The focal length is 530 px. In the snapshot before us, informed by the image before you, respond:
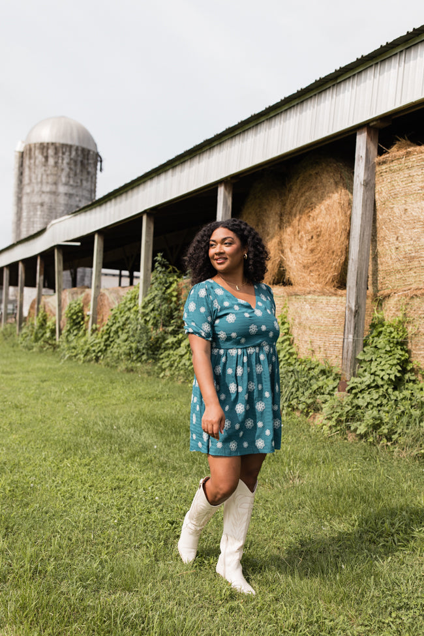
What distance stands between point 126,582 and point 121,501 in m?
1.01

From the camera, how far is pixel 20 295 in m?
19.0

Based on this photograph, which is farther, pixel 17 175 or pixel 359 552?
pixel 17 175

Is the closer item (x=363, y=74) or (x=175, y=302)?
(x=363, y=74)

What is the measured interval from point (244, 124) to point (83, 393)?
14.3ft

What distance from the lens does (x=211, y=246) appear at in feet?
9.17

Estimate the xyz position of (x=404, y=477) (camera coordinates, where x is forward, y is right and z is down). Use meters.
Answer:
(3.77, 1.36, 1.13)

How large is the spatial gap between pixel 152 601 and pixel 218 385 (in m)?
1.02

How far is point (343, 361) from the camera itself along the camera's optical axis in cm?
543

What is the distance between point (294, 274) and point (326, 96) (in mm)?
2186

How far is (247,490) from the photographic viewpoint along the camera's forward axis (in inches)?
105

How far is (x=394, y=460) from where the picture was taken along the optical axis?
4152mm

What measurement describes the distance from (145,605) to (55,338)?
43.5 ft

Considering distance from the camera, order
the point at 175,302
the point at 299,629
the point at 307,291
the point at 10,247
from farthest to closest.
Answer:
the point at 10,247 → the point at 175,302 → the point at 307,291 → the point at 299,629

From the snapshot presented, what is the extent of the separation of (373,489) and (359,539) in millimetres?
550

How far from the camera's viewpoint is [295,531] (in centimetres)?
313

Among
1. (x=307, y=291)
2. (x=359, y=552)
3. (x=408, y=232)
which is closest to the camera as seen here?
(x=359, y=552)

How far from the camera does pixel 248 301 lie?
271 centimetres

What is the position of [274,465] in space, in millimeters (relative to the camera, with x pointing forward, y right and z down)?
(4164, 489, 1158)

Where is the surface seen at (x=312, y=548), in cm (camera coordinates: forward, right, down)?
(295, 56, 128)

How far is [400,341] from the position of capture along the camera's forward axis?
508cm

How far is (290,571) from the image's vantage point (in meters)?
2.71

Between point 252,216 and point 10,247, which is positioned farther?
point 10,247
